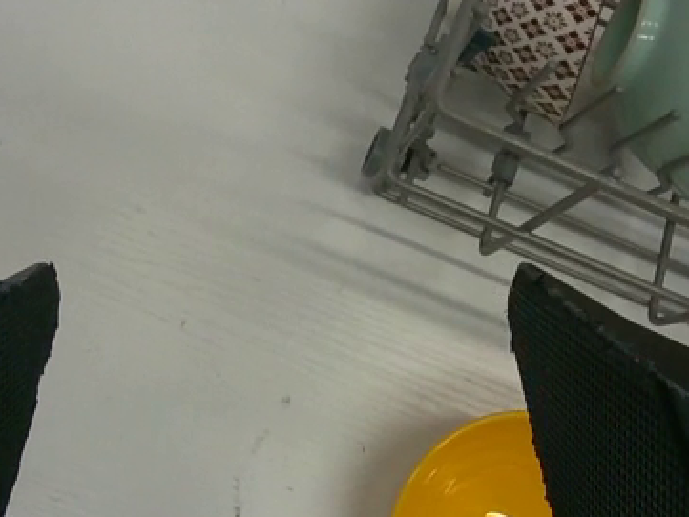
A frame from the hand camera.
Prompt: camera to pixel <668, 481> distance pls
(A) 34.6 cm
(B) 22.0 cm
(C) 14.0 cm
(D) 9.0 cm
Response: (D)

Prompt: Give the depth of pixel <170, 227> relative to the camera.
(A) 64.9 cm
(B) 37.0 cm
(C) 21.0 cm
(D) 12.0 cm
Response: (B)

Prompt: Range to pixel <270, 62>?
(A) 19.6 cm
(B) 39.6 cm
Response: (B)

Prompt: Camera distance of pixel <86, 180>?
(A) 36.7 cm
(B) 74.0 cm
Response: (A)

Prompt: How far from the camera would you say pixel <621, 477> is?
(A) 7.2 cm
(B) 5.0 cm
(C) 10.2 cm
(D) 14.5 cm
Response: (C)

Prompt: How far is pixel <392, 325> to pixel <621, 477>?
(A) 19.0 cm
(B) 27.6 cm
Response: (B)

Prompt: Q: distance between pixel <668, 481> and pixel <86, 180>?
(A) 33.1 cm
(B) 4.2 cm
(C) 8.3 cm
(D) 16.6 cm
Response: (A)

Prompt: Give me the range from the camera to pixel <182, 269>.
(A) 68.6 cm
(B) 36.6 cm
(C) 128.4 cm
Response: (B)

